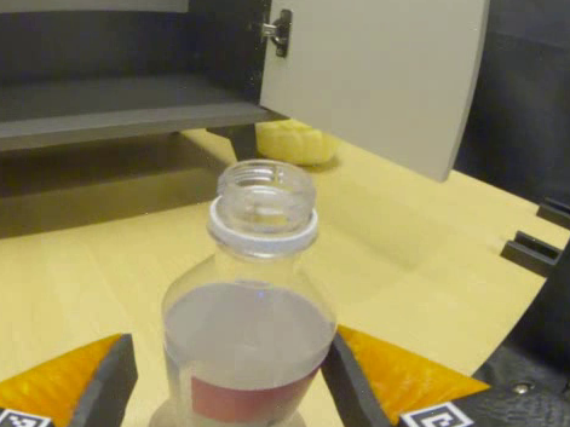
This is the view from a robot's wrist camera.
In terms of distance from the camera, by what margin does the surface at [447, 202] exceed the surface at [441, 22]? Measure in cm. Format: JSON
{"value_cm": 29.7}

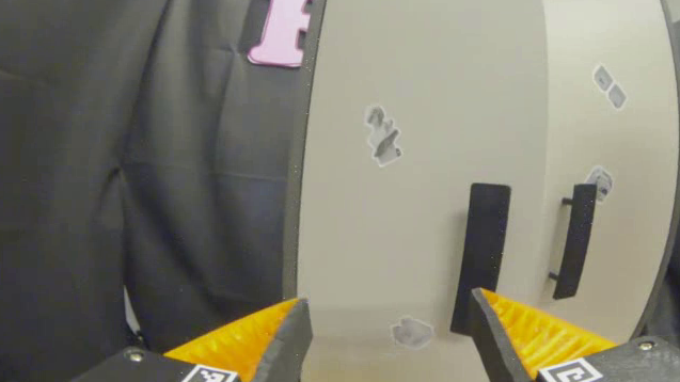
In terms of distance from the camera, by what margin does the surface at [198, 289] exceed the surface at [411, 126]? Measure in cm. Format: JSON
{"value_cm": 55.8}

